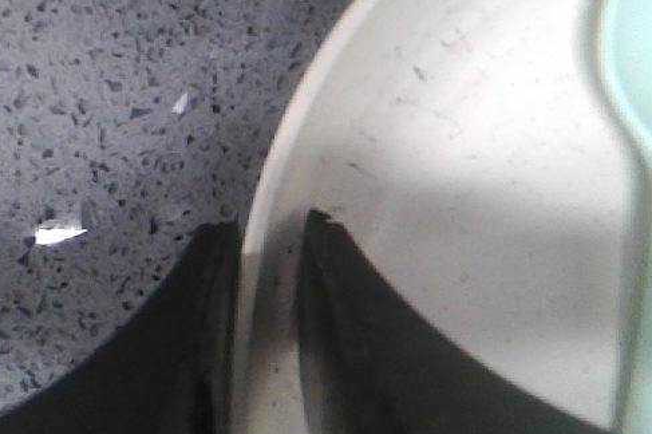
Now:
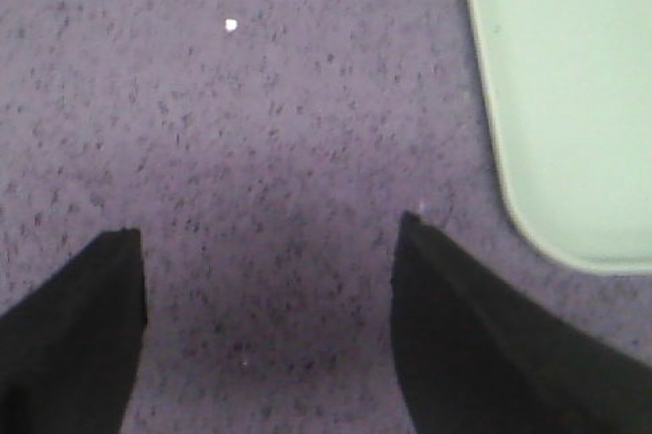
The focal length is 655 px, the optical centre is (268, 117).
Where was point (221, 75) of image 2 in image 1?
out of view
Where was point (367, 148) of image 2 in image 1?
out of view
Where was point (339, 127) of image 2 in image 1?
out of view
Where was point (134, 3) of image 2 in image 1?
out of view
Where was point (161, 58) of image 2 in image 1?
out of view
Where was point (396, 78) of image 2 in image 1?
out of view
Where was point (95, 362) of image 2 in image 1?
on the gripper
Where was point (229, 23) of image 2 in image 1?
out of view
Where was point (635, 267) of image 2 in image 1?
out of view
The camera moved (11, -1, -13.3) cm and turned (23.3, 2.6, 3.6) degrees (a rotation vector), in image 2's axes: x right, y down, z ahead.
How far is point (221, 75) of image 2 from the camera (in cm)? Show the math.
In image 1: out of view, so can't triangulate
Depth by eye ≈ 29.2 cm
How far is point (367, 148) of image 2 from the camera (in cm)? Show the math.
In image 1: out of view, so can't triangulate
Depth by eye ≈ 28.3 cm
